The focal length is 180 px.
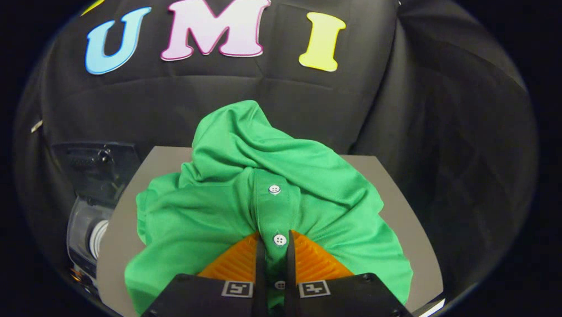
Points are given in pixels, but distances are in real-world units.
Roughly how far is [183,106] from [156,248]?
603 mm

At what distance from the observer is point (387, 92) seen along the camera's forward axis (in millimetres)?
619

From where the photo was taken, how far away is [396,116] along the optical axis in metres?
0.624

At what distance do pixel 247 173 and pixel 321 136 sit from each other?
2.171 feet

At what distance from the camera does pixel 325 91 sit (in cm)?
65.5

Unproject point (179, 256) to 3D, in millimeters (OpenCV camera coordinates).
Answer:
(-73, 80, 97)

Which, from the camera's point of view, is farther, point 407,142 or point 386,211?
point 407,142

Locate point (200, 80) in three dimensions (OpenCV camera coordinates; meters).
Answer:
(-0.274, -0.306, 0.529)

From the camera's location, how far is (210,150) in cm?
17.2

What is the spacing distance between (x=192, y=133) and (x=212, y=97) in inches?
7.03

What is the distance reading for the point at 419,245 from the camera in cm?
13.7

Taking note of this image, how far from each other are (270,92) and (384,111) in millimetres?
478

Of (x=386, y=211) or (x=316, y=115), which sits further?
(x=316, y=115)

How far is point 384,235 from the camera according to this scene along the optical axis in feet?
0.429

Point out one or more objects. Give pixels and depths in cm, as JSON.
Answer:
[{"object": "crumpled green polo shirt", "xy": [251, 185], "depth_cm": 16.5}, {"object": "flat grey tabletop", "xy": [407, 213], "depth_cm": 17.7}]

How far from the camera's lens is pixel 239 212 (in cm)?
14.6

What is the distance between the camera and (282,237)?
0.122 metres

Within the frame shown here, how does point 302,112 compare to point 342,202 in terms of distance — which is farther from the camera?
point 302,112
